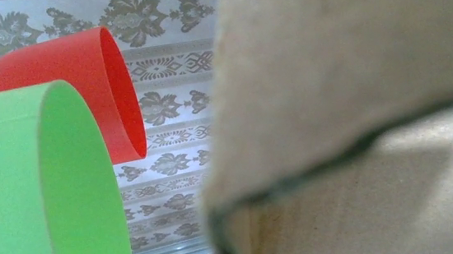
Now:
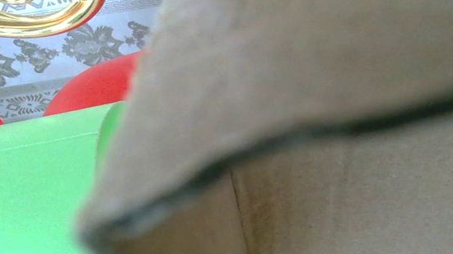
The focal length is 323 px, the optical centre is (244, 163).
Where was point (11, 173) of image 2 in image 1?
out of view
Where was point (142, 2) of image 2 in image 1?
out of view
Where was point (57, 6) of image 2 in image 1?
out of view
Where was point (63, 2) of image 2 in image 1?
out of view
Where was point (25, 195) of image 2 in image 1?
out of view
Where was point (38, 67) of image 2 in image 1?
out of view
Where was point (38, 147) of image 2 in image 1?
out of view
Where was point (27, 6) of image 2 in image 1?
out of view
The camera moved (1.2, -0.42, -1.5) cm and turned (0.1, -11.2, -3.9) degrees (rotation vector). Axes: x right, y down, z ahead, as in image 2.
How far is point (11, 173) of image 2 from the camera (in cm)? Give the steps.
In image 1: out of view, so can't triangulate
Depth by eye ≈ 8.6 cm
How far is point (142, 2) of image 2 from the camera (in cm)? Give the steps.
In image 1: out of view, so can't triangulate
Depth by eye ≈ 35.6 cm
